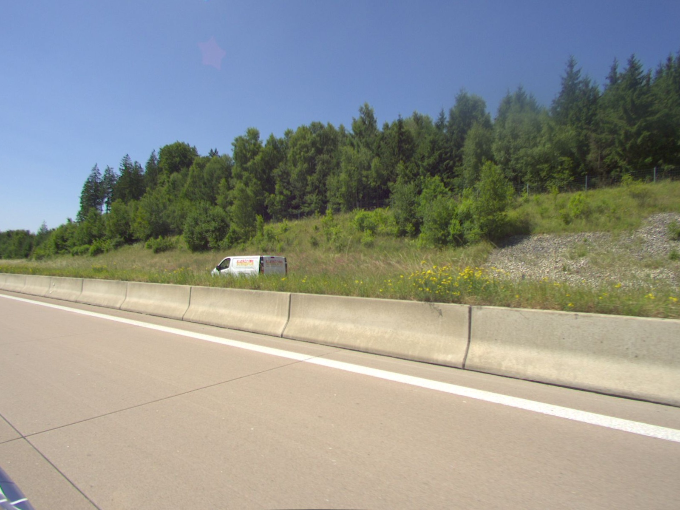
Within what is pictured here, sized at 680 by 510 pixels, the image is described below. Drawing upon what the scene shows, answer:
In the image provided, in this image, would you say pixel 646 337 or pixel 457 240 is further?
pixel 457 240

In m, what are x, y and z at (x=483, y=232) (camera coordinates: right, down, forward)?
(11.28, -1.72, 34.18)

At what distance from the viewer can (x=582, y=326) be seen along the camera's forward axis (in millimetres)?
5007

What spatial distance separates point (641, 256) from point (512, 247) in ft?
26.6

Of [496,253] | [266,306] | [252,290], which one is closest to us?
[266,306]

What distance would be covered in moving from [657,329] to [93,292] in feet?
48.8

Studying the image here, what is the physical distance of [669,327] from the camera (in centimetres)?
452

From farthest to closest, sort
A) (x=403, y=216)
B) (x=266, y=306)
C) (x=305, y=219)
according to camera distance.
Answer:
(x=305, y=219)
(x=403, y=216)
(x=266, y=306)

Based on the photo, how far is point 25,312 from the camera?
39.2ft

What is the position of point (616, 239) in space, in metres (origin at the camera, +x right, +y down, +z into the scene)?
(18.58, -0.98, 29.44)

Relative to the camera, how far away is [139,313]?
11384mm

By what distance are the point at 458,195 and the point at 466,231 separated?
1591cm

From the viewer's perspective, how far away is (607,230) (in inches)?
1220

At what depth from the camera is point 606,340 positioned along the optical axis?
4878 millimetres

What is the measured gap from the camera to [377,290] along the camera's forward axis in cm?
720

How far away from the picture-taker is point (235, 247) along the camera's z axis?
5520 cm

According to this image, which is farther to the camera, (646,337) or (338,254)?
(338,254)

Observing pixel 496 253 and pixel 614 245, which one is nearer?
pixel 614 245

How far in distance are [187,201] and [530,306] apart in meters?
76.2

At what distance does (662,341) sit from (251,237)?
54.7 metres

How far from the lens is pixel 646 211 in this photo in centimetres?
3158

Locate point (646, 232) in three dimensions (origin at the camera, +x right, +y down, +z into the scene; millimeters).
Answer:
(20338, -1439, 29182)

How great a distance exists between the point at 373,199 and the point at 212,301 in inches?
2050
